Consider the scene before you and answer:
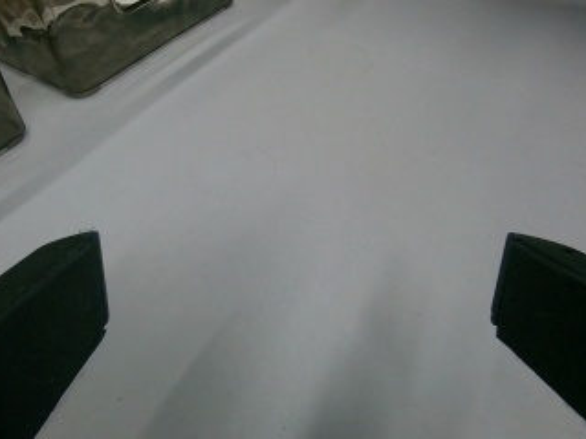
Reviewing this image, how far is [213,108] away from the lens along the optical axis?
8.19 inches

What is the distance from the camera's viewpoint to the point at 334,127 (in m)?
0.211

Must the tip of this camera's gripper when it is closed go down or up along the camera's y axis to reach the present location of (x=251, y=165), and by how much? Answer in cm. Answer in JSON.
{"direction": "up", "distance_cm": 3.3}

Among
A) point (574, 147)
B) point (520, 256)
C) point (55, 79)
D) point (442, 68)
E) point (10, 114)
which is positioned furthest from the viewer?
point (442, 68)

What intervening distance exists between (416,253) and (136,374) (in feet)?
0.375

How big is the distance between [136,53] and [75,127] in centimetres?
6.0

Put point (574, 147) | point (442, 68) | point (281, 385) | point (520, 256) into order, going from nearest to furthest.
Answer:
1. point (520, 256)
2. point (281, 385)
3. point (574, 147)
4. point (442, 68)

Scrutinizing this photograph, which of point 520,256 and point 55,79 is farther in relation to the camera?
point 55,79

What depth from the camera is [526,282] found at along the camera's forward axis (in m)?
0.076

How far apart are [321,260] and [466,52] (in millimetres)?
208

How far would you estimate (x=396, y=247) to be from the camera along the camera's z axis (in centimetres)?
16.6

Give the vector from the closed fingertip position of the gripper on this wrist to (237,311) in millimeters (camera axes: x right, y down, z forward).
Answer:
(-21, 25, 25)

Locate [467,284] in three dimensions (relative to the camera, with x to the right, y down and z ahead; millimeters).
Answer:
(68, 25, 160)

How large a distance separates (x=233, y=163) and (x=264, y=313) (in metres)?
0.076

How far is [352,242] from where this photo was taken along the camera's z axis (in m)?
0.165

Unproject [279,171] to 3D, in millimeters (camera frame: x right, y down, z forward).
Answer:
(-7, -23, 185)

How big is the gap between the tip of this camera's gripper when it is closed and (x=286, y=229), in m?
0.051

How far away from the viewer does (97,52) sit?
0.193 m

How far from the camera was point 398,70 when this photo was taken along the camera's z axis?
0.253m

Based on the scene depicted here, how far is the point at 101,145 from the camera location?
0.595 ft

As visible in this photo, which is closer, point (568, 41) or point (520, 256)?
point (520, 256)

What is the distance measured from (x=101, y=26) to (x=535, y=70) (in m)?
0.268

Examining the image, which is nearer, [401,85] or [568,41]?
[401,85]

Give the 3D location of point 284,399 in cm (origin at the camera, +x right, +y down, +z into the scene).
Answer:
(-0.3, 5.6, 12.3)

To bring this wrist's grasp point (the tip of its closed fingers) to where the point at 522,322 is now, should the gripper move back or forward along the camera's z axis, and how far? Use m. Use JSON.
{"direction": "back", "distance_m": 0.037}

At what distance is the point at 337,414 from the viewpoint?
0.404 ft

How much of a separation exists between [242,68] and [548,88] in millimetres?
192
